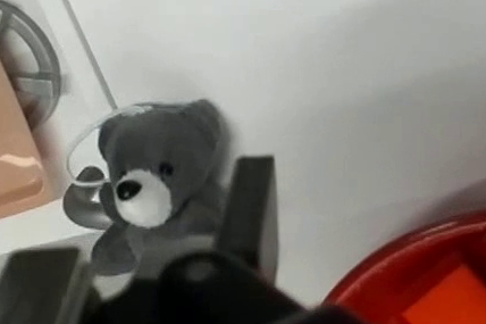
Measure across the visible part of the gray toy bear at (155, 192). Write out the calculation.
Actual size ≈ 4.7 cm
Endpoints: (118, 112), (176, 237)
Apparent size = sqrt((176 - 118)^2 + (237 - 112)^2) = 138 px
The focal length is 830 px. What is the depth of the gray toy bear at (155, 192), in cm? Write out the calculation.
Distance = focal length * actual size / apparent size = 830 * 4.7 / 138 = 28.3 cm
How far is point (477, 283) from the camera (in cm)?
28.4
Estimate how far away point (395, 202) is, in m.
0.30
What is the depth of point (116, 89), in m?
0.30
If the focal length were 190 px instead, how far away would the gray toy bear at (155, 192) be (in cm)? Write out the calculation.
Distance = focal length * actual size / apparent size = 190 * 4.7 / 138 = 6.5 cm
